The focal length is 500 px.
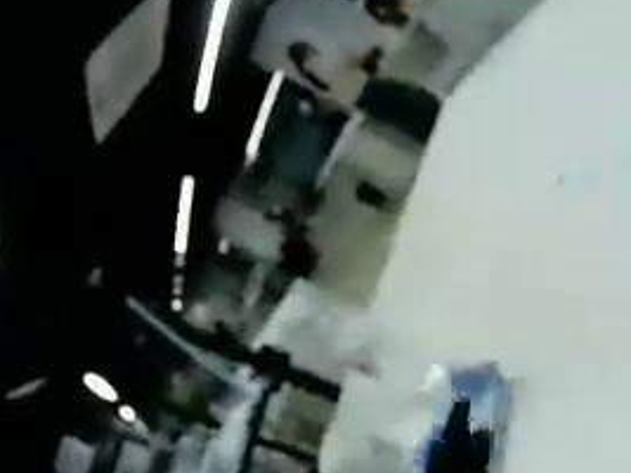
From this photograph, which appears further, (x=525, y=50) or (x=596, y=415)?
(x=525, y=50)

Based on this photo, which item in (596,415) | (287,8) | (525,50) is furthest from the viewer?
(287,8)

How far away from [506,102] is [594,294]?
0.510 meters

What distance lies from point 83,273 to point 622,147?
4.948m

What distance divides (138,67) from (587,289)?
12.366ft

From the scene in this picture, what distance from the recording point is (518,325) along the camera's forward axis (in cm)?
41.5

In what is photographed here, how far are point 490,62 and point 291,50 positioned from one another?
3.072 meters

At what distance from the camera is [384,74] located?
11.920ft

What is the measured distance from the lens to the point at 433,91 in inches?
109.13

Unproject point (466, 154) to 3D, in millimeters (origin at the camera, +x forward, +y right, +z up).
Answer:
(820, 250, 145)

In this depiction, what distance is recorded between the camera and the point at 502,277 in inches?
19.34

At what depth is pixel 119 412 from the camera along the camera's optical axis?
4613 mm

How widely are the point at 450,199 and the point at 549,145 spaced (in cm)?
26.3

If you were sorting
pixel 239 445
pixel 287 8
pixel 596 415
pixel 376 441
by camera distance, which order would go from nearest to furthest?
pixel 596 415 → pixel 376 441 → pixel 239 445 → pixel 287 8

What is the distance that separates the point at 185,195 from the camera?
565.8 centimetres

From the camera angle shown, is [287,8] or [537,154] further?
[287,8]

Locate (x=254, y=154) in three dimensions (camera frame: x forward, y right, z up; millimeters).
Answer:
(5430, -679, 903)

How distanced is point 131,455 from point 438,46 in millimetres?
4362

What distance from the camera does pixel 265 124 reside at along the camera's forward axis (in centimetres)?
531.6

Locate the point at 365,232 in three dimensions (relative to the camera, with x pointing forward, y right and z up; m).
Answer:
(5.309, 0.523, 0.040)

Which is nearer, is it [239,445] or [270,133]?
[239,445]

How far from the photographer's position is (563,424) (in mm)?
294

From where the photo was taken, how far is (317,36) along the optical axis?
4.882 meters
